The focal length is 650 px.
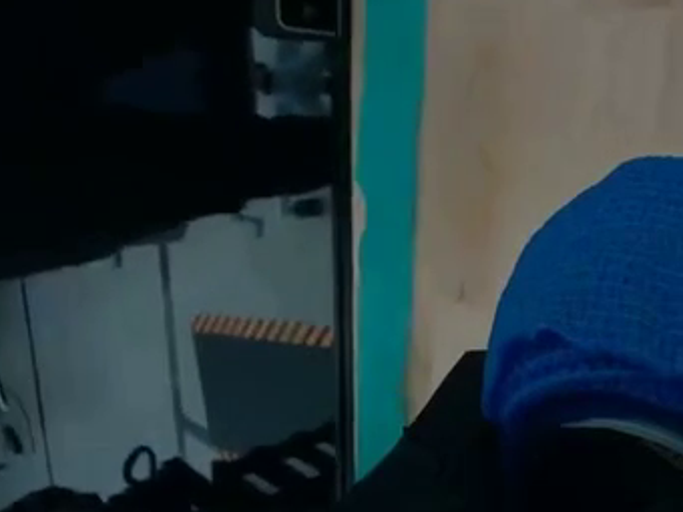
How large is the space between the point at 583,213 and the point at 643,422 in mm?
32

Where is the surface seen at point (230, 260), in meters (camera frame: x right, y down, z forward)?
(-0.323, 0.013, 2.007)

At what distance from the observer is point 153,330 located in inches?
97.87

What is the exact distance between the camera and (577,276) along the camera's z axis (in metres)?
0.08

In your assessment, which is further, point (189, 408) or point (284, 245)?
point (189, 408)

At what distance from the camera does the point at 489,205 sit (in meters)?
0.34

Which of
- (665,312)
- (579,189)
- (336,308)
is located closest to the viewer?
(665,312)

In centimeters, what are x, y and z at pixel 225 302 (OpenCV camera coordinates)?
(-34.5, 14.3, 206.6)

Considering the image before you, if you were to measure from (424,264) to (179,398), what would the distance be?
86.00 inches

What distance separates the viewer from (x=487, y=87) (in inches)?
12.98

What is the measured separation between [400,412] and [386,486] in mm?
357

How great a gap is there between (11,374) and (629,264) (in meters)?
4.32

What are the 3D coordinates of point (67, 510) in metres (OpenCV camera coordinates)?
(-0.220, 0.208, 0.558)

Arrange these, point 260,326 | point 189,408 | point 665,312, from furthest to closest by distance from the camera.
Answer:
1. point 189,408
2. point 260,326
3. point 665,312

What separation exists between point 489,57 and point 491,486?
0.973 feet

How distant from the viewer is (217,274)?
2070mm

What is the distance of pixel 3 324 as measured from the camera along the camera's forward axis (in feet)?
12.76

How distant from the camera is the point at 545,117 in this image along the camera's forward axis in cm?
30.6

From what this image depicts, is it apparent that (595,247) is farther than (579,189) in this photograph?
No

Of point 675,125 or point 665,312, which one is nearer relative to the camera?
point 665,312

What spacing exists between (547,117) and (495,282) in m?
0.09

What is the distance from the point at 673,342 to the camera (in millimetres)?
69

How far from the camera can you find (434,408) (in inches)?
3.22
